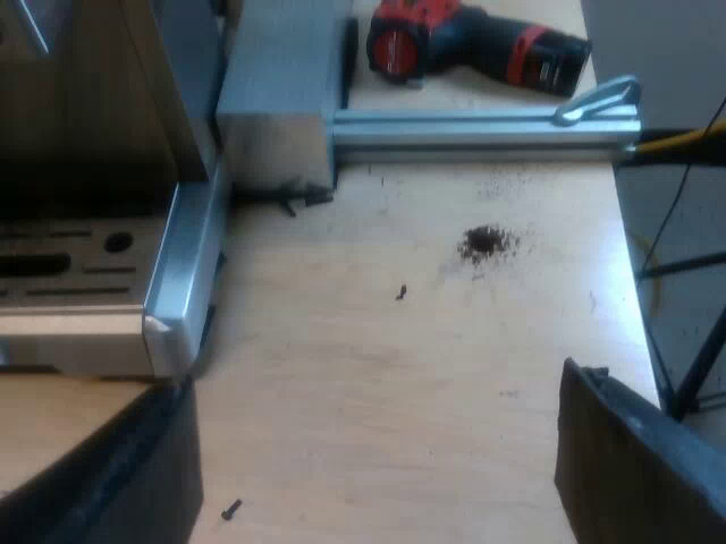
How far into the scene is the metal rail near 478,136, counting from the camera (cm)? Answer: Approximately 55.7 cm.
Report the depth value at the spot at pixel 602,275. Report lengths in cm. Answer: Roughly 49.9 cm from the viewpoint.
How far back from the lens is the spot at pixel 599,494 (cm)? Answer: It's 10.0 cm away.
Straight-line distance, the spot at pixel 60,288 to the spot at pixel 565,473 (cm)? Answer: Approximately 39.8 cm.
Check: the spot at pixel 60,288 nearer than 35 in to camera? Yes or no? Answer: Yes
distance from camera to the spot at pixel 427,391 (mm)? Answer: 451 mm, roughly.
